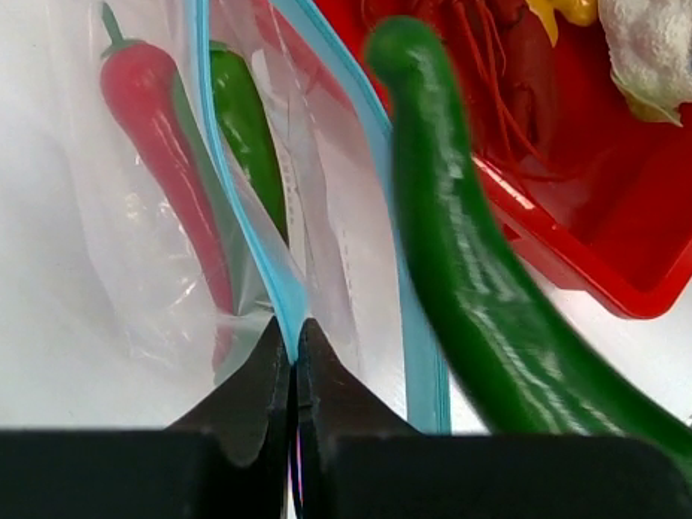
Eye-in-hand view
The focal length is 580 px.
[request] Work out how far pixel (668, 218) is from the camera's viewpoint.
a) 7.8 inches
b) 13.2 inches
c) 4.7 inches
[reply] b
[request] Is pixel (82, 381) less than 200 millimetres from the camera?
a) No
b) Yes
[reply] a
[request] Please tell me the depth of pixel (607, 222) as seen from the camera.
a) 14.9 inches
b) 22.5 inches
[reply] a
